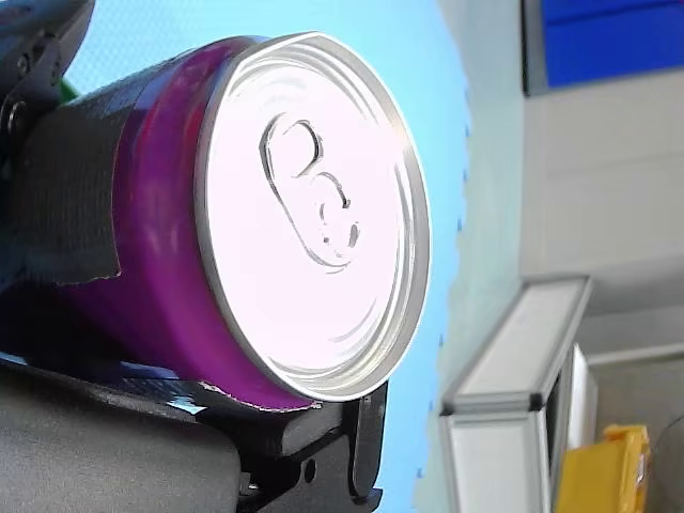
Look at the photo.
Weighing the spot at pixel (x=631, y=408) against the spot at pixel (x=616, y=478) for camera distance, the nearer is the spot at pixel (x=616, y=478).
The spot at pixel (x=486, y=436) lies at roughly 1.36 meters from the camera.
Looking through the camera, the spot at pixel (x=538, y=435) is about 1.31 meters away.
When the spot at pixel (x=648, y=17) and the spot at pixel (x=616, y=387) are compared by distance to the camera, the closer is the spot at pixel (x=616, y=387).
